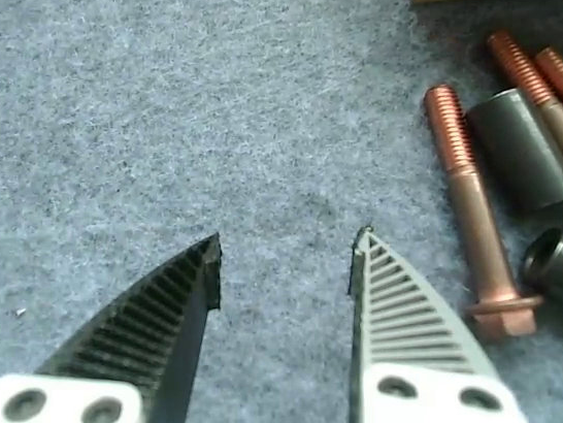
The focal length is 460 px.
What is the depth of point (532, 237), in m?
0.138
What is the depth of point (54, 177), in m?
0.164
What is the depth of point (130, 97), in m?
0.167
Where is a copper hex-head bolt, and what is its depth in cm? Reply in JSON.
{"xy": [501, 314], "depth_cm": 12.1}
